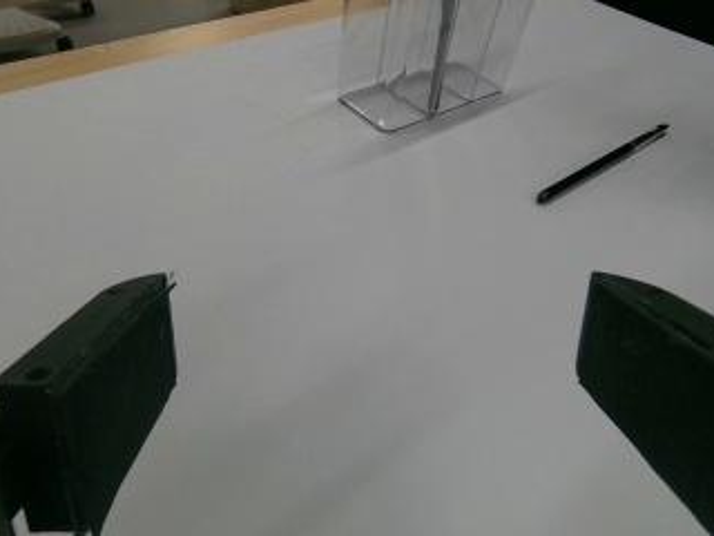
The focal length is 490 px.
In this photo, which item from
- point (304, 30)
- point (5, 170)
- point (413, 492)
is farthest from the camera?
point (304, 30)

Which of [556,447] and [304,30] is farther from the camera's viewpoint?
[304,30]

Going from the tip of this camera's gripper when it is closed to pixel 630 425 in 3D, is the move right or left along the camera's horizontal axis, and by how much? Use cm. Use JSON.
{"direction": "right", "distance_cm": 4.5}

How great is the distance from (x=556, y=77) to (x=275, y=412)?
0.375m

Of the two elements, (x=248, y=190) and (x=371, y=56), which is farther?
(x=371, y=56)

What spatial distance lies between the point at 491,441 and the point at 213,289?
0.139m

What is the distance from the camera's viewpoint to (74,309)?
0.213 meters

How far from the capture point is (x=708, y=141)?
368mm

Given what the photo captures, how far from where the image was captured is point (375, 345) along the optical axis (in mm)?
217

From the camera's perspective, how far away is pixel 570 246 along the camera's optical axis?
27.5 cm

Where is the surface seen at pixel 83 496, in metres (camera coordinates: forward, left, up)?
(0.062, 0.037, -0.031)

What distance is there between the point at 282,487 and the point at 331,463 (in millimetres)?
20

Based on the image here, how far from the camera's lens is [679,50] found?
0.481 meters

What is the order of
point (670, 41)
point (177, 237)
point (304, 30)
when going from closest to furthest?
point (177, 237) < point (304, 30) < point (670, 41)

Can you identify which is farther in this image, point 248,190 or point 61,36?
point 61,36

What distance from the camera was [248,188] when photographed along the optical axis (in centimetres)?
28.1

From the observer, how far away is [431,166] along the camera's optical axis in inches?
12.34

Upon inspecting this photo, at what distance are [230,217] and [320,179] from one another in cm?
6.1

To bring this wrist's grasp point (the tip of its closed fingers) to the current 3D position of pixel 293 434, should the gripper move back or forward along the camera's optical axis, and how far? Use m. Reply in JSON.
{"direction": "forward", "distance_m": 0.072}

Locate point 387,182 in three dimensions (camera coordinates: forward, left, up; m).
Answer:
(0.298, -0.018, 0.052)

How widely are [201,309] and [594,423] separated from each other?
175 mm

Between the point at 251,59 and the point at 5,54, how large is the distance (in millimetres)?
1617

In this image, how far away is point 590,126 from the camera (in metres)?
0.368

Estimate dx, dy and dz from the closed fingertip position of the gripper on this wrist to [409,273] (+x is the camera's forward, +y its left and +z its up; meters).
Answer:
(0.135, -0.024, 0.005)

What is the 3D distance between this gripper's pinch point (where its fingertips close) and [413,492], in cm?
9.8

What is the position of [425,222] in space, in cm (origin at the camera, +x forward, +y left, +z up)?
(27.6, -3.8, 2.6)

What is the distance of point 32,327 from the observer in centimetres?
20.3
